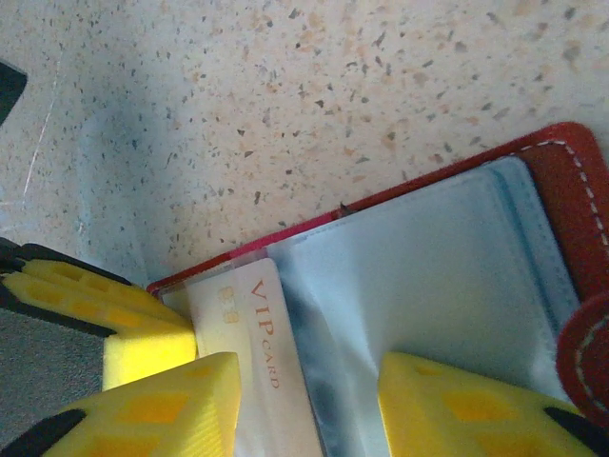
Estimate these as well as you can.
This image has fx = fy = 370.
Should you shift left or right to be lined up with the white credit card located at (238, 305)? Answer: Confirmed: left.
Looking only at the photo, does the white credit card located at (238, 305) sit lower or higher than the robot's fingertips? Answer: The white credit card located at (238, 305) is higher in the photo.
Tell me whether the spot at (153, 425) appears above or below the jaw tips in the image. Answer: The spot at (153, 425) appears below the jaw tips in the image.
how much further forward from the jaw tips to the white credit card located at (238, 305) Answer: Around 1.2in to go.
